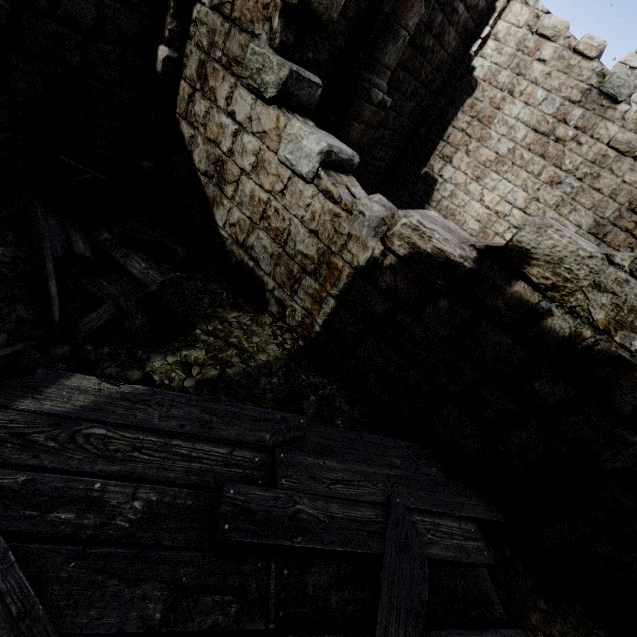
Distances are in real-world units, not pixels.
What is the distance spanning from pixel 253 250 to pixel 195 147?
1928mm

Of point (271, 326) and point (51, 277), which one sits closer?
point (51, 277)

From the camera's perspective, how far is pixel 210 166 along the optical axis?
4871 mm

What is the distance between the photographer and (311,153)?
147 inches

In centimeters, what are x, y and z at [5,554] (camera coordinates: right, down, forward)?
(-160, 121, 163)

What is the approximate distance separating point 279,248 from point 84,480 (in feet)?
10.7

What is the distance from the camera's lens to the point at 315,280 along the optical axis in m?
4.19

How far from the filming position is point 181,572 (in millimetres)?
1947

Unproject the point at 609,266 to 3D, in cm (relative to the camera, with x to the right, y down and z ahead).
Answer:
(230, -41, 252)

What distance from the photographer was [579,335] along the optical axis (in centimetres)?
273

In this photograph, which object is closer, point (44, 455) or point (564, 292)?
point (44, 455)

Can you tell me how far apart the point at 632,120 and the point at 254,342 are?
11.6 metres

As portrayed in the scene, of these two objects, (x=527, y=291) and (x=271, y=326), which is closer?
(x=527, y=291)

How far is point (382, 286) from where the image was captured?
144 inches

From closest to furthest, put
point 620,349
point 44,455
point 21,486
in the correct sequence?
point 21,486
point 44,455
point 620,349

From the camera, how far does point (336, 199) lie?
3.74m

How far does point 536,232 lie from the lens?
2697mm

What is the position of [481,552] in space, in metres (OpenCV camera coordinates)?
(1.49, 2.15, 2.92)

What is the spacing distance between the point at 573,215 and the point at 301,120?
9.54 meters

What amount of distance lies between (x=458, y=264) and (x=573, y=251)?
2.88ft

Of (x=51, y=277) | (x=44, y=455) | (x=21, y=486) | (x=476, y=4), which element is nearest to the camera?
(x=21, y=486)

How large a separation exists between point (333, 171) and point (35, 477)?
13.0 ft

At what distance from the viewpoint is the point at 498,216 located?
10664 millimetres
